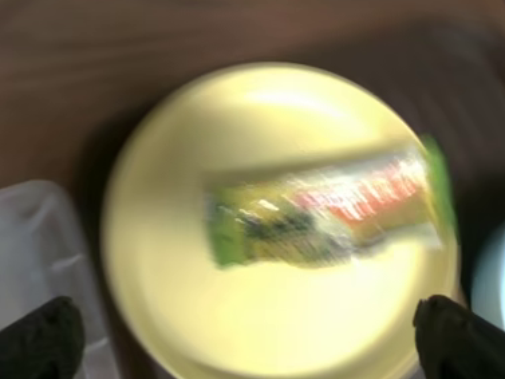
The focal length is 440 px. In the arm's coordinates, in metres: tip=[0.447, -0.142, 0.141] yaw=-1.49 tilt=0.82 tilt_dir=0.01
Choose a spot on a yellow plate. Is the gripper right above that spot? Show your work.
Yellow plate: at (268, 332)
Where the gripper would land: (223, 325)
Gap right in the image ≈ 0.024 m
Gap up in the image ≈ -0.004 m
Image right, in the arm's axes = (cos(yaw), sin(yaw)) = (cos(-1.49), sin(-1.49)) = (0.081, -0.997)
Image up, in the arm's axes = (-sin(yaw), cos(yaw)) = (0.997, 0.081)
Move = gap right × image right + gap up × image up = 0.024 × (0.081, -0.997) + (-0.004) × (0.997, 0.081) = (-0.002, -0.024) m
Goal = tip + move = (0.447, -0.142) + (-0.002, -0.024) = (0.445, -0.166) m
Distance to move = √((-0.002)² + (-0.024)²) = 0.024 m
Lined up (within 0.02 m)? 0.024 ≥ 0.02, so no
